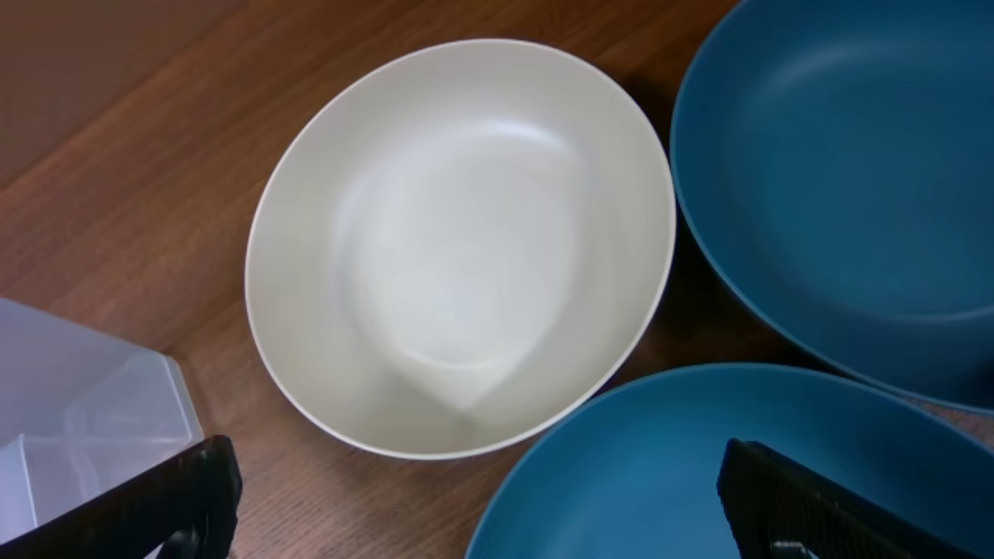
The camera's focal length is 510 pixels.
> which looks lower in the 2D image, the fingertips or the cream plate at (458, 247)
In the 2D image, the fingertips appear lower than the cream plate at (458, 247).
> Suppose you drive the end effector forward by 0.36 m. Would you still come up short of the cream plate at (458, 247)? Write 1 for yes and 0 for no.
0
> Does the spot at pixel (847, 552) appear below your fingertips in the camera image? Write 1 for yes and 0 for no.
1.
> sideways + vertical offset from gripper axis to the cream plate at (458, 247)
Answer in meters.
Shift 0.019 m left and 0.028 m down.
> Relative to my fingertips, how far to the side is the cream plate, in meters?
For the cream plate: 0.019 m left.
